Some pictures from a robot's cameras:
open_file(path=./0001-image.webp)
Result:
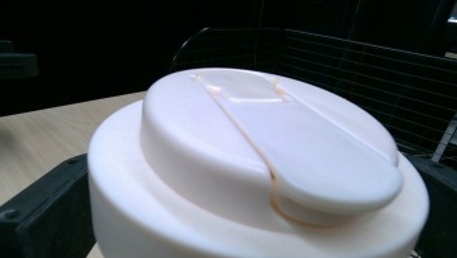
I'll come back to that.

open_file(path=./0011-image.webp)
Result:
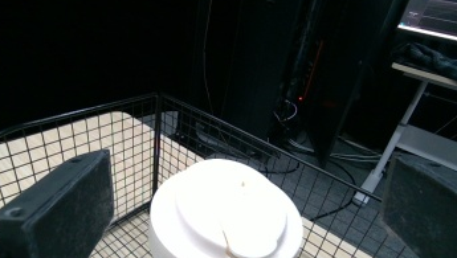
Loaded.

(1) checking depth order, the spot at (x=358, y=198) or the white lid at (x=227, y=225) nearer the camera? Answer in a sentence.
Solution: Of the spot at (x=358, y=198) and the white lid at (x=227, y=225), the one in front from the camera's view is the white lid at (x=227, y=225).
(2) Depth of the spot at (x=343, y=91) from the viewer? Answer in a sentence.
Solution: The z-distance from the camera to the spot at (x=343, y=91) is 1481 millimeters.
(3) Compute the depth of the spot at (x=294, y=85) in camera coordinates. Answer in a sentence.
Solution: The camera is separated from the spot at (x=294, y=85) by 1742 millimeters.
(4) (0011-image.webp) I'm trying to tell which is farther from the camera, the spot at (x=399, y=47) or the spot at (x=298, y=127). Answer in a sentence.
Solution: Between the spot at (x=399, y=47) and the spot at (x=298, y=127), the one lying at greater depth is the spot at (x=298, y=127).
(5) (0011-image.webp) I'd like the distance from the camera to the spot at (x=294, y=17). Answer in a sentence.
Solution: Measured from the camera, the spot at (x=294, y=17) is 1377 millimeters away.
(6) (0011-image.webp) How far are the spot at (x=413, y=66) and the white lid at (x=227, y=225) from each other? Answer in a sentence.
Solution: The Euclidean distance from the spot at (x=413, y=66) to the white lid at (x=227, y=225) measures 1352 millimeters.
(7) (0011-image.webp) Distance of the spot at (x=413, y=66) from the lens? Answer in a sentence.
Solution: The estimated depth of the spot at (x=413, y=66) from the camera is 1211 millimeters.
